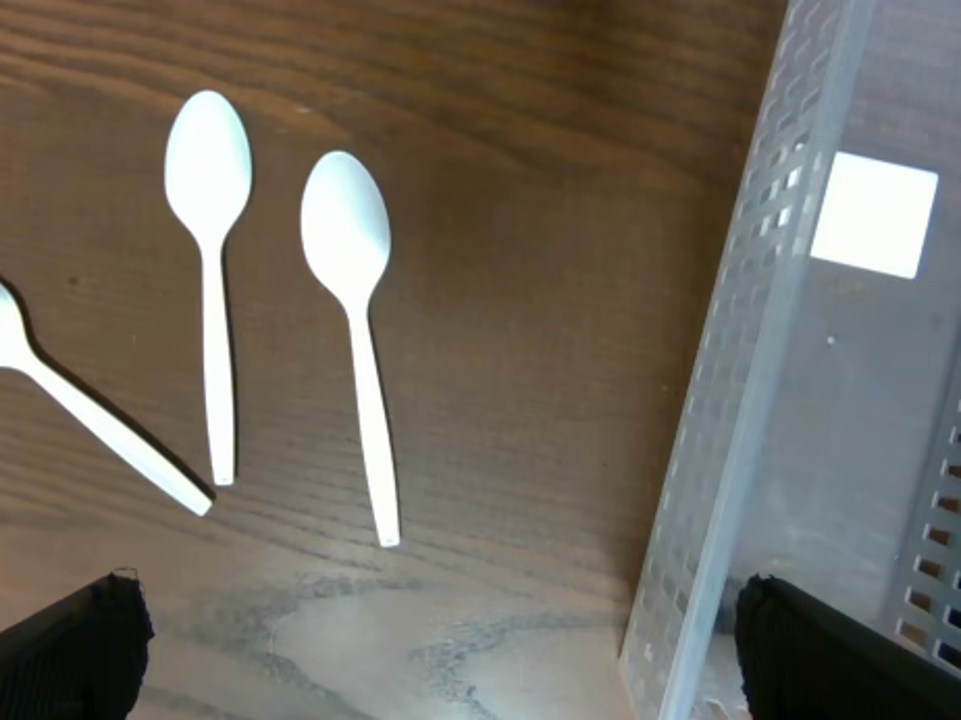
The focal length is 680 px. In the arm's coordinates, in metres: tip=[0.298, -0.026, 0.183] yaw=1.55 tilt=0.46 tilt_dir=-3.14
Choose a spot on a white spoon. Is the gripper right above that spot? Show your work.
White spoon: at (209, 167)
Spot straight below the gripper: (436, 455)
Offset right in the image ≈ -0.099 m
Offset up in the image ≈ 0.121 m
Image right, in the arm's axes = (cos(yaw), sin(yaw)) = (cos(1.55), sin(1.55)) = (0.021, 1.000)
Image up, in the arm's axes = (-sin(yaw), cos(yaw)) = (-1.000, 0.021)
Move = offset right × image right + offset up × image up = -0.099 × (0.021, 1.000) + 0.121 × (-1.000, 0.021) = (-0.123, -0.096) m
Goal = tip + move = (0.298, -0.026) + (-0.123, -0.096) = (0.175, -0.122) m
Distance to move = √((-0.123)² + (-0.096)²) = 0.156 m
Lined up (within 0.02 m)? 0.156 ≥ 0.02, so no
